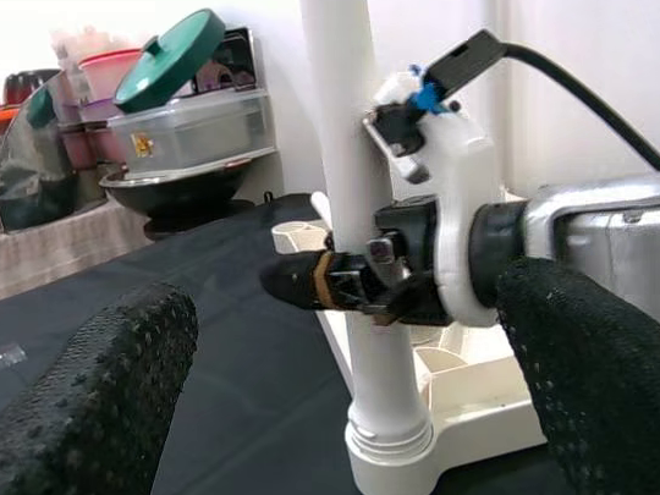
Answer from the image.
Operator: The surface at [526, 180] further away than the surface at [242, 141]?
Robot: no
Operator: How much farther off is the surface at [25, 240] than the surface at [620, 320]?
Robot: About 99.4 cm further away.
Operator: Where in the image can you see an upright white leg?
Robot: [348, 207]
